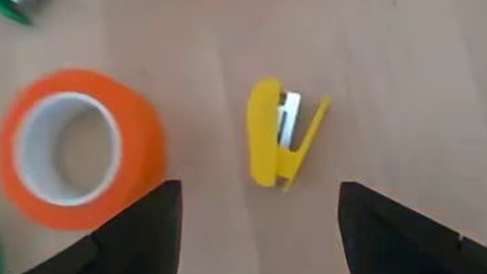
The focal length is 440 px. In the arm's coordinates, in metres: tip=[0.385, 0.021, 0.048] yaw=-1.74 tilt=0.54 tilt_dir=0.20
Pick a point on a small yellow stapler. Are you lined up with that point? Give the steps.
Small yellow stapler: at (280, 135)
Going straight down, the gripper lands at: (284, 196)
Offset right in the image ≈ -0.001 m
Offset up in the image ≈ 0.021 m
Image right, in the arm's axes = (cos(yaw), sin(yaw)) = (cos(-1.74), sin(-1.74)) = (-0.168, -0.986)
Image up, in the arm's axes = (-sin(yaw), cos(yaw)) = (0.986, -0.168)
Move = offset right × image right + offset up × image up = -0.001 × (-0.168, -0.986) + 0.021 × (0.986, -0.168) = (0.021, -0.003) m
Goal = tip + move = (0.385, 0.021) + (0.021, -0.003) = (0.406, 0.018) m
Distance to move = √(0.021² + (-0.003)²) = 0.021 m
Lined up (within 0.02 m)? 0.021 ≥ 0.02, so no
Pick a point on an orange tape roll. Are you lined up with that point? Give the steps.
Orange tape roll: at (80, 147)
Going straight down, the gripper lands at: (284, 196)
Offset right in the image ≈ -0.087 m
Offset up in the image ≈ 0.020 m
Image right, in the arm's axes = (cos(yaw), sin(yaw)) = (cos(-1.74), sin(-1.74)) = (-0.168, -0.986)
Image up, in the arm's axes = (-sin(yaw), cos(yaw)) = (0.986, -0.168)
Move = offset right × image right + offset up × image up = -0.087 × (-0.168, -0.986) + 0.020 × (0.986, -0.168) = (0.034, 0.082) m
Goal = tip + move = (0.385, 0.021) + (0.034, 0.082) = (0.419, 0.103) m
Distance to move = √(0.034² + 0.082²) = 0.089 m
Lined up (within 0.02 m)? 0.089 ≥ 0.02, so no
